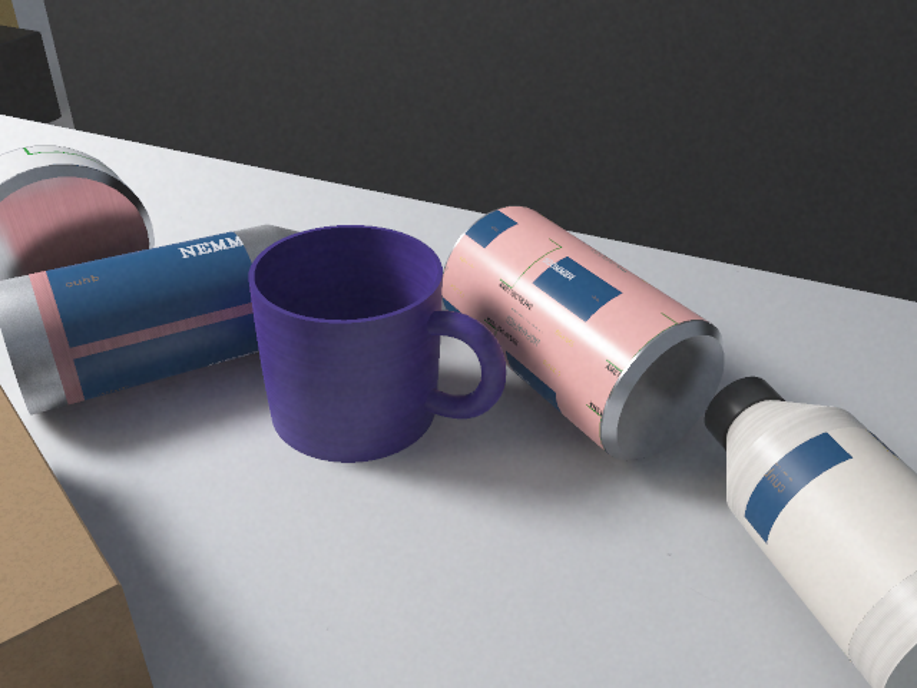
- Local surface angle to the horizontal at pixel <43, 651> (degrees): 90
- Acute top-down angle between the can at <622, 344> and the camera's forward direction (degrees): 35
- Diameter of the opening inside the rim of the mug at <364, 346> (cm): 7.2
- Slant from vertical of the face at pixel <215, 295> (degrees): 35
